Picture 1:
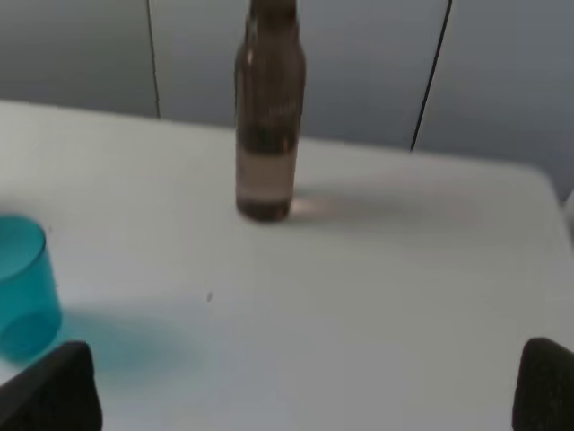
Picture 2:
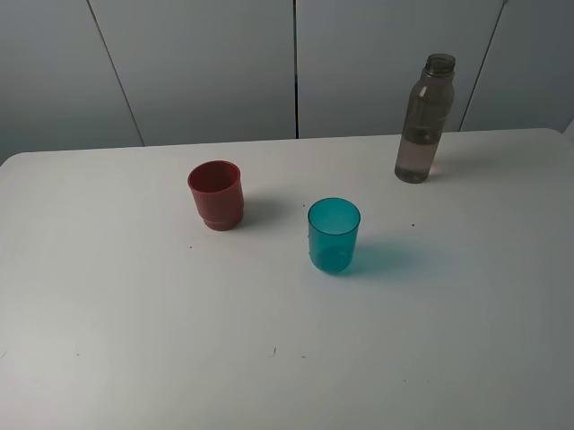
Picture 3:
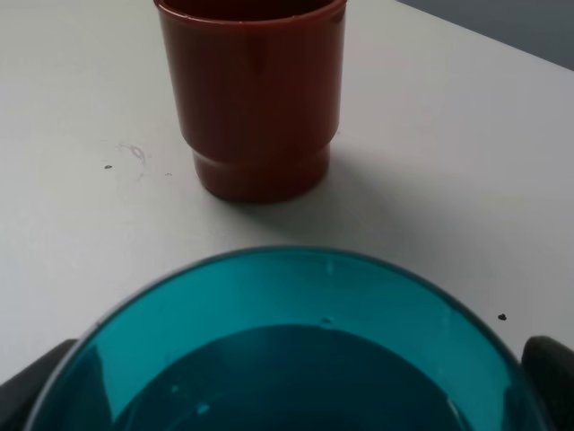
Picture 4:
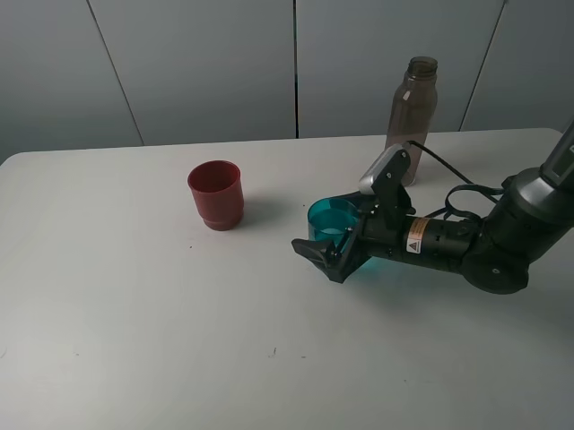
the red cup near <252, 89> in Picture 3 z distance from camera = 0.213m
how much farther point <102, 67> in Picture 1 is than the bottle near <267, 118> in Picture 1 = 0.347m
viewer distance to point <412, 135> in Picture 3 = 0.303m
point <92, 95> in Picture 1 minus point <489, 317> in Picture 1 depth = 0.374m
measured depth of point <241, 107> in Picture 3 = 0.219m
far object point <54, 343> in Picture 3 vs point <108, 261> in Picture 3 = point <108, 261> in Picture 3
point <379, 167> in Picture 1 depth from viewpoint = 0.675m
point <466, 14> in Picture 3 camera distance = 0.527m
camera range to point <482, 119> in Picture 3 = 0.315m
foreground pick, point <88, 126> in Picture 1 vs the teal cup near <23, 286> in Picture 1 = the teal cup near <23, 286> in Picture 1
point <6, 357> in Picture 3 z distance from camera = 0.198m
